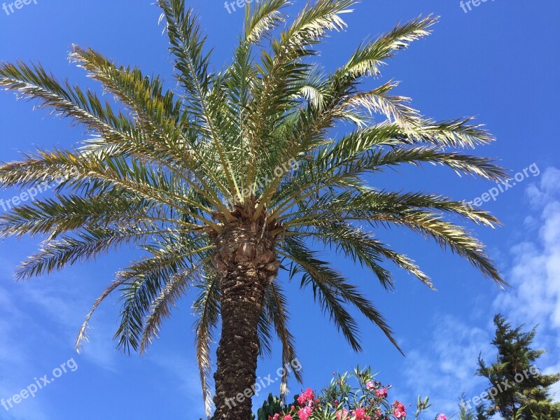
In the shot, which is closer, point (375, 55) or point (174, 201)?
point (375, 55)

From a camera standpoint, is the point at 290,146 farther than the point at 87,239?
No

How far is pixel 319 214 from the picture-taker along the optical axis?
8852mm

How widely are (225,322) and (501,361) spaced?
41.5 ft

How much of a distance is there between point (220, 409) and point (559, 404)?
13.3m

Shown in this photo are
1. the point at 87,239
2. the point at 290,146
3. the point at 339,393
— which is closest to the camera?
the point at 339,393

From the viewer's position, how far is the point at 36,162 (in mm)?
7551

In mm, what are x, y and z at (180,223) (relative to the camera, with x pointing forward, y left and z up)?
(8977, 1849, -253)

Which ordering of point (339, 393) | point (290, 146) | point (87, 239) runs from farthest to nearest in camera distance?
point (87, 239), point (290, 146), point (339, 393)

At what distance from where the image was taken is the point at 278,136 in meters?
8.60

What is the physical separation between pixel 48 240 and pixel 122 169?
2.24 metres

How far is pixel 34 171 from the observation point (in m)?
7.48

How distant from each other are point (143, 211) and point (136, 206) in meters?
0.13

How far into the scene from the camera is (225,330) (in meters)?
7.67

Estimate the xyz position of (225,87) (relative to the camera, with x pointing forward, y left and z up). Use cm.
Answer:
(924, 105, 234)

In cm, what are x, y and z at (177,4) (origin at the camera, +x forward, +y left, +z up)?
(768, 163, 326)

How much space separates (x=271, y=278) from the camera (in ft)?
28.0

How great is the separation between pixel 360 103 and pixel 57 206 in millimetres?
5202

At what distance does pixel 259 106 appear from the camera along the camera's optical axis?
7547 mm

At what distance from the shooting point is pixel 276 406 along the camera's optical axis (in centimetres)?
834

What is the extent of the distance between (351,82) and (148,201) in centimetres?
406

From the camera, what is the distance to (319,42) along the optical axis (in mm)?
7047

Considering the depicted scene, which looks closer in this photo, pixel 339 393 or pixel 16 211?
pixel 339 393
